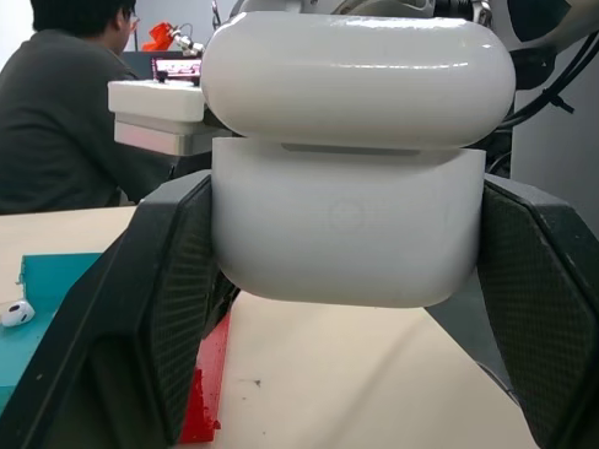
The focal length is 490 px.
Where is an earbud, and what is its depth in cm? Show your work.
Position in the image: (20, 313)
Edge pixels: (1, 319), (31, 308)
Apparent span = sqrt((31 - 1)^2 + (319 - 308)^2) = 32 px
Actual span: about 2.2 cm
Depth = focal length * actual span / apparent span = 490 * 2.2 / 32 = 33.7 cm
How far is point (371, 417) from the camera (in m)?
0.255
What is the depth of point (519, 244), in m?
0.076
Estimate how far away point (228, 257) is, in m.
0.088
